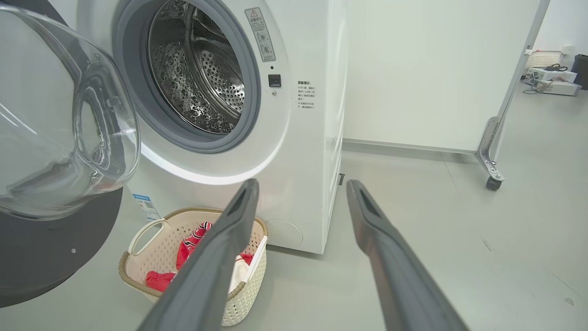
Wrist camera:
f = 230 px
The camera is separated from the white partition at (491,179) by 765 mm.
From the camera's viewpoint, the farther of the surface at (307,77) and the cream basket at (161,276) is the cream basket at (161,276).
Subtracting the depth of the surface at (301,197) from that of the surface at (532,156) gives 487 mm.
The picture puts the surface at (410,76) at a depth of 788 mm.
The washing machine at (303,151) and the white partition at (491,179) sit about 765 mm from each other.
The z-distance from the camera to the washing machine at (303,151) is 395 mm.
The picture puts the surface at (278,303) at a depth of 478 mm.
